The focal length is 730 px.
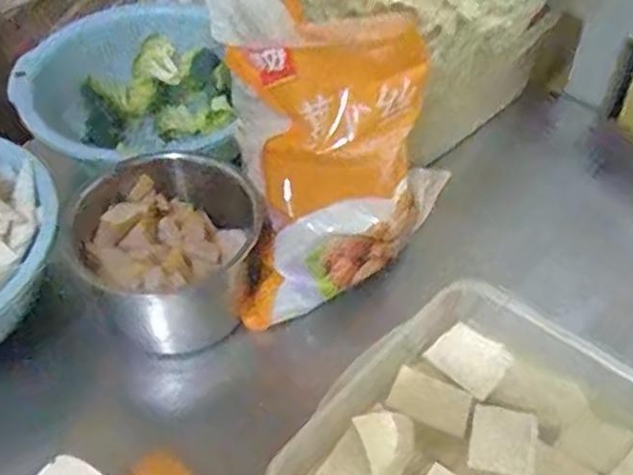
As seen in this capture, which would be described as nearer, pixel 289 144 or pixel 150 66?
pixel 289 144

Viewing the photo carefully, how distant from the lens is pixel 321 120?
0.461m

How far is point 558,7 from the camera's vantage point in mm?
660

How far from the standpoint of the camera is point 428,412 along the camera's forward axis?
422 millimetres

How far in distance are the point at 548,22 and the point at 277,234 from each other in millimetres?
338

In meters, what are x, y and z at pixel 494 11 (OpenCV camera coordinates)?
(0.134, -0.170, 0.553)

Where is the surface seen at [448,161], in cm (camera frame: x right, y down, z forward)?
(11.9, -6.8, 66.1)

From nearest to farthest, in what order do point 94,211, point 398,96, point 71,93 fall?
1. point 398,96
2. point 94,211
3. point 71,93

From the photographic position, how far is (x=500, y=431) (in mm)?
415

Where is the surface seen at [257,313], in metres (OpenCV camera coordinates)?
(-0.044, 0.056, 0.539)

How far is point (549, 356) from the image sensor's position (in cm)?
43.9

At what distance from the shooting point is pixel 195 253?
53.2cm

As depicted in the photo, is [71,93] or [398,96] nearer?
[398,96]

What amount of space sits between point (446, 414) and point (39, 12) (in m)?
0.845

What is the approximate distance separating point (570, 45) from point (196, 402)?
0.464 metres

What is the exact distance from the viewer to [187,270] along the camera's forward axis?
0.526 m

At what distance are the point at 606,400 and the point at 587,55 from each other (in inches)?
14.78

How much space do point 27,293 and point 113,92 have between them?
269 millimetres

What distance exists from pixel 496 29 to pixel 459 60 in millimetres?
36

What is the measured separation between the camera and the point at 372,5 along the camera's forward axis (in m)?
0.544

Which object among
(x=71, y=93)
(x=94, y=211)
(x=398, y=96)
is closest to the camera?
(x=398, y=96)

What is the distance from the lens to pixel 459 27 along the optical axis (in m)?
0.551

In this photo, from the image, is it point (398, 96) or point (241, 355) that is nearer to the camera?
point (398, 96)
